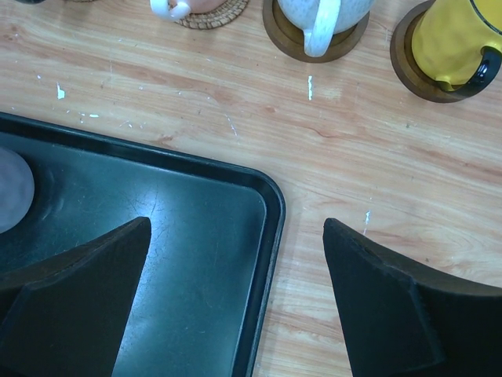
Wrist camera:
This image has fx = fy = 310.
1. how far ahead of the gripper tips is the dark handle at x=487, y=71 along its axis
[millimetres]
134 millimetres
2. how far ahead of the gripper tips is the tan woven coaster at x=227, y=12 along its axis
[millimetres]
258 millimetres
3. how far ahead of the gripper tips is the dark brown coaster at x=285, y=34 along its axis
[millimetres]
234 millimetres
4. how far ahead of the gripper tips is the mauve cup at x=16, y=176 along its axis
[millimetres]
97 millimetres
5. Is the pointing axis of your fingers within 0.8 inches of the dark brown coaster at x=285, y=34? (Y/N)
N
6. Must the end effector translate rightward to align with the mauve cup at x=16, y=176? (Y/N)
N
